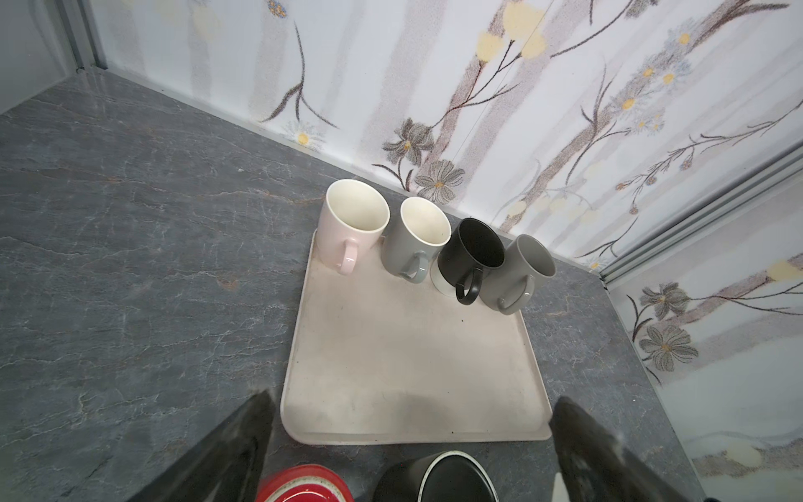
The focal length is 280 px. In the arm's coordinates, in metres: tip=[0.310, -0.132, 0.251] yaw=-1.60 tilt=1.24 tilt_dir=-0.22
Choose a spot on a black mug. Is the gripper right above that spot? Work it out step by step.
Black mug: pixel (452, 478)
Where the gripper would land: (284, 470)
Offset right in the picture ≈ 0.117 m
Offset up in the picture ≈ -0.008 m
Picture right, in the arm's axes = (cos(yaw), sin(yaw)) = (cos(-1.60), sin(-1.60)) = (-0.029, -1.000)
Picture up, in the arm's axes = (-sin(yaw), cos(yaw)) = (1.000, -0.029)
Move = offset right × picture right + offset up × picture up = 0.117 × (-0.029, -1.000) + (-0.008) × (1.000, -0.029) = (-0.011, -0.117) m
Goal = tip + move = (0.310, -0.132) + (-0.011, -0.117) = (0.299, -0.249) m
Distance to move = √((-0.011)² + (-0.117)²) = 0.118 m
Lined up (within 0.02 m)? 0.118 ≥ 0.02, so no
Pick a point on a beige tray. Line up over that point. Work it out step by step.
Beige tray: pixel (413, 348)
Where the gripper would land: (284, 470)
Offset right in the picture ≈ 0.130 m
Offset up in the picture ≈ 0.128 m
Picture right, in the arm's axes = (cos(yaw), sin(yaw)) = (cos(-1.60), sin(-1.60)) = (-0.029, -1.000)
Picture up, in the arm's axes = (-sin(yaw), cos(yaw)) = (1.000, -0.029)
Move = offset right × picture right + offset up × picture up = 0.130 × (-0.029, -1.000) + 0.128 × (1.000, -0.029) = (0.124, -0.134) m
Goal = tip + move = (0.310, -0.132) + (0.124, -0.134) = (0.434, -0.266) m
Distance to move = √(0.124² + (-0.134)²) = 0.183 m
Lined up already (within 0.02 m)? 0.183 ≥ 0.02, so no
